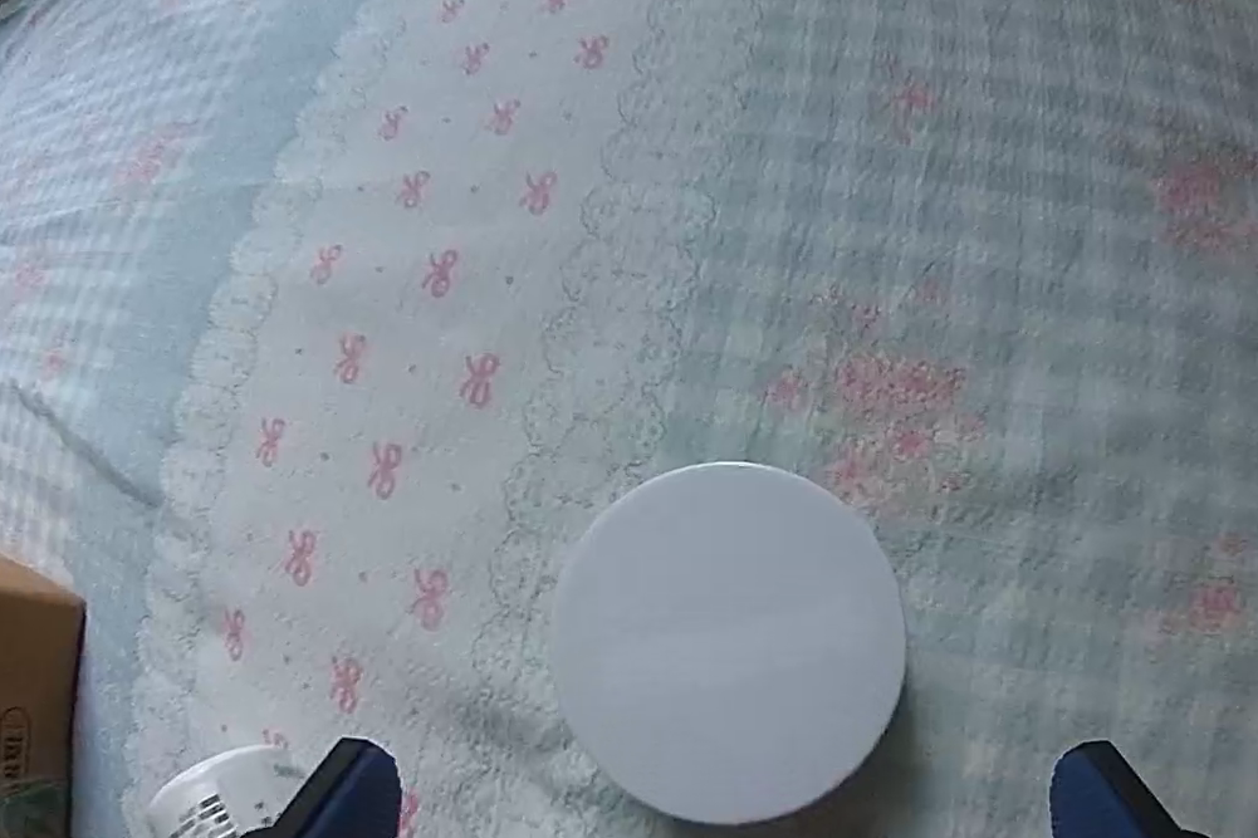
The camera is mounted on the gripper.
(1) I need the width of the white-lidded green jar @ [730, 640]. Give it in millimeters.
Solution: 67 mm
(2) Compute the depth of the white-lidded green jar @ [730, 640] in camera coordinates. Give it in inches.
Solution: Depth: 5 in.
